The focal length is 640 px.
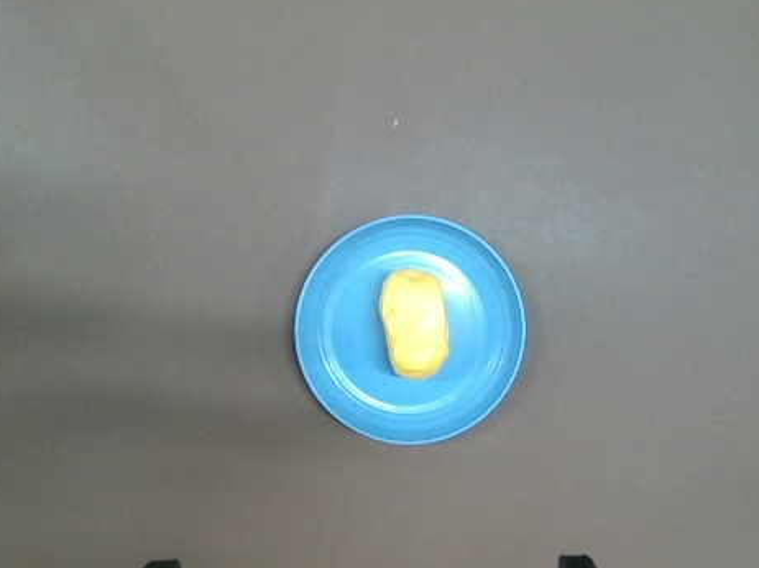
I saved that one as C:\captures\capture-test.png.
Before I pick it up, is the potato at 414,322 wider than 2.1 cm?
Yes

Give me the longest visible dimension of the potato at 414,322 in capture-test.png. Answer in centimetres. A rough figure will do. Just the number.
9

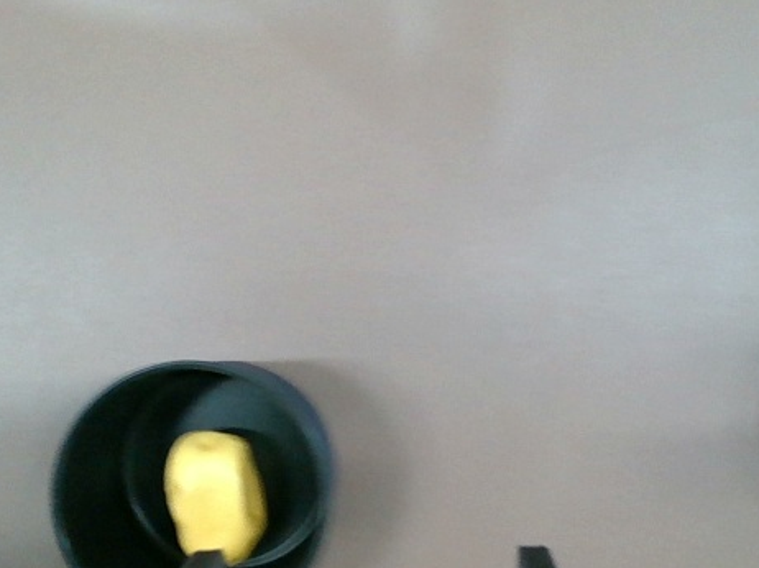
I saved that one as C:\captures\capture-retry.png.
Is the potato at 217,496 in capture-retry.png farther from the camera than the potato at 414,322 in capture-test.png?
No

